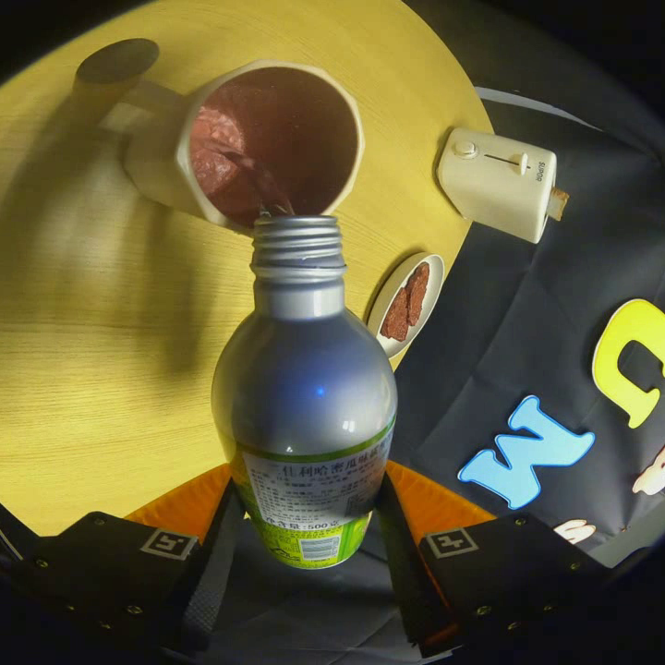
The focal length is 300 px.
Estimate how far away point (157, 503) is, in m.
0.090
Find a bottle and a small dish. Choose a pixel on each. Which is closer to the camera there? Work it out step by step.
Bottle: at (304, 384), depth ≈ 7.8 cm
Small dish: at (399, 278), depth ≈ 40.4 cm
Comparison: 7.8 < 40.4
Closer: bottle
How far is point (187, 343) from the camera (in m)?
0.256
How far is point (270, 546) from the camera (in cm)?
12.1
